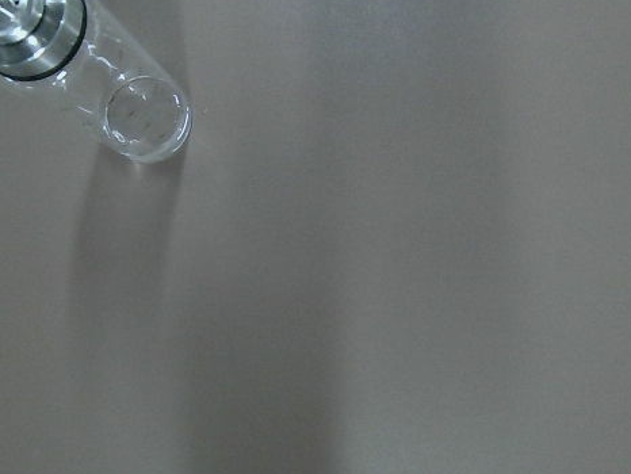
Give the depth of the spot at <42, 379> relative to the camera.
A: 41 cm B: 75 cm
A
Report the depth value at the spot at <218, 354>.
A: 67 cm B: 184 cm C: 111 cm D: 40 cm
D
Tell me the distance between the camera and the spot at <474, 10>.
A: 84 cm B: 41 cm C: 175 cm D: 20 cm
B
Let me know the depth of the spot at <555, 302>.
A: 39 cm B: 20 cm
A
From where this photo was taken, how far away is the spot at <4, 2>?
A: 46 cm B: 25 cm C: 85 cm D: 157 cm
B
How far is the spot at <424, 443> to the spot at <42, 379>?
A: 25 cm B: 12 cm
A
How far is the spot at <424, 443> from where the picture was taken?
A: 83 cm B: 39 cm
B
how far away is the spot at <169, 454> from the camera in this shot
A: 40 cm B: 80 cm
A
